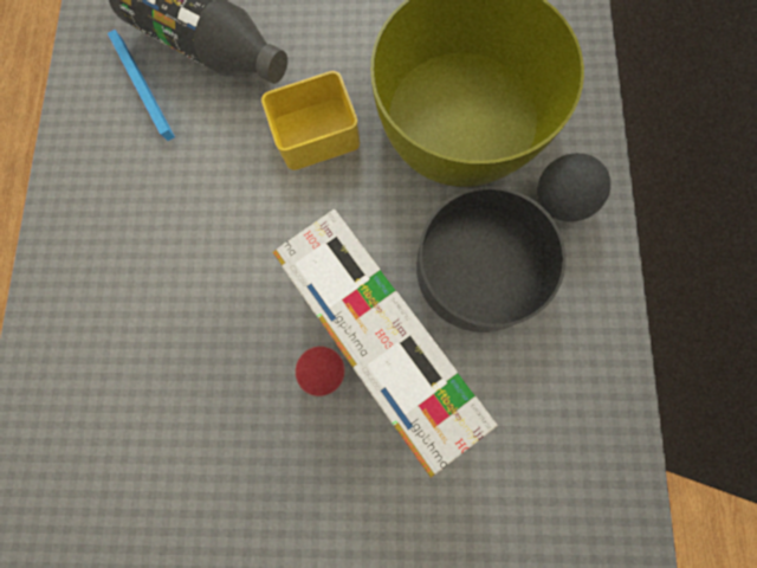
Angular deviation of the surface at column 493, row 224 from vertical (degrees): 90
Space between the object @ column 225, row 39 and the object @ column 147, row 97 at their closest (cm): 1.3
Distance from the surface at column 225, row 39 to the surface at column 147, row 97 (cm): 10.1
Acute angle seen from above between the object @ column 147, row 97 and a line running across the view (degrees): 60
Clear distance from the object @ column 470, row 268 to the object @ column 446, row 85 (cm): 0.9
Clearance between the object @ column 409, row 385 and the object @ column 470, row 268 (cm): 2.8
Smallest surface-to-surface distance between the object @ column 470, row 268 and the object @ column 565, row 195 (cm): 1.3
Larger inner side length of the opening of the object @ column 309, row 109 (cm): 7.0
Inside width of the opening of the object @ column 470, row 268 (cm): 10.8
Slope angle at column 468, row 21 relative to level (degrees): 78
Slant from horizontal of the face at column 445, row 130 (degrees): 0
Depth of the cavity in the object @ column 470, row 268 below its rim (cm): 4.1
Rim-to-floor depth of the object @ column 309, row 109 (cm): 3.5
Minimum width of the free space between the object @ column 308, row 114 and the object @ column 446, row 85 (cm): 1.9
